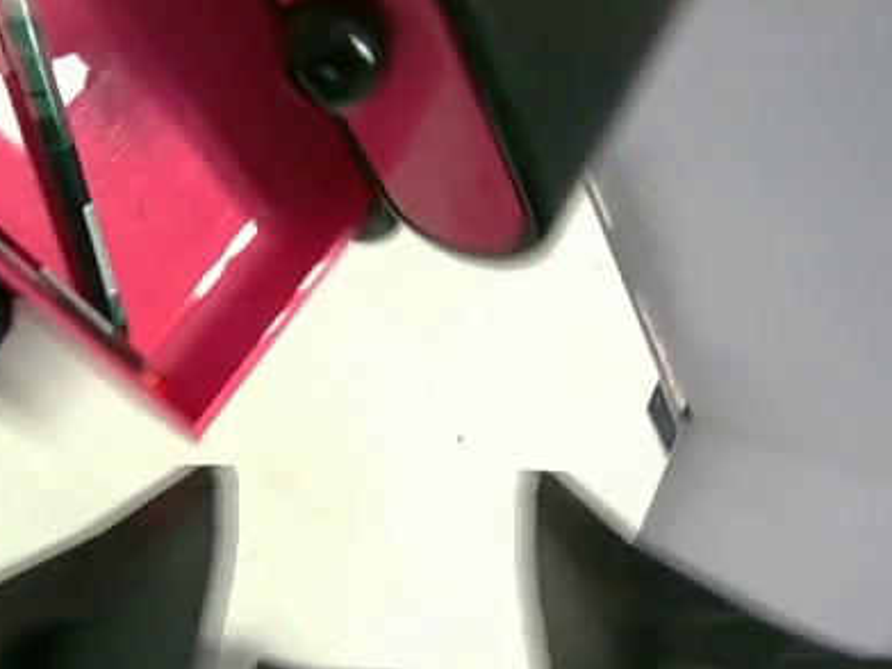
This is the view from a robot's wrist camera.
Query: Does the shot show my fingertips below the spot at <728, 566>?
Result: No
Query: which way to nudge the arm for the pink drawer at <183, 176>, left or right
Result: Left
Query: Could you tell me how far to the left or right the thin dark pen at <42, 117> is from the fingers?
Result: Left by 98 millimetres
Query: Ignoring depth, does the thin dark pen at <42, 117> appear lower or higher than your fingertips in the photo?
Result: Higher
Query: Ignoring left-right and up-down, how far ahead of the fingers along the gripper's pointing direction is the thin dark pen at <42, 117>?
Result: ~137 millimetres
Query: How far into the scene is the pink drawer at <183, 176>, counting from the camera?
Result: ~295 millimetres
